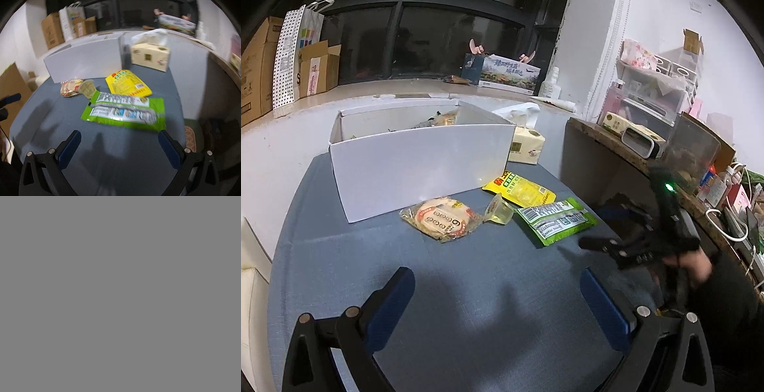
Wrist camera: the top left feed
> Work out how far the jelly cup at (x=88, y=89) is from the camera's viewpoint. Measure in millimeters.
Depth: 212 millimeters.
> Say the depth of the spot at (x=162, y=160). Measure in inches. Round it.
About 5 inches.
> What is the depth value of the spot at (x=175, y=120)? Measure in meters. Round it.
0.17 meters from the camera.
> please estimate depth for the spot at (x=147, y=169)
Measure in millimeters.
About 118 millimeters.
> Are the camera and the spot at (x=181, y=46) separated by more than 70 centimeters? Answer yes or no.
No.
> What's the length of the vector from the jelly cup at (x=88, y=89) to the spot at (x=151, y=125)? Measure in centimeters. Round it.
My estimate is 16 centimeters.
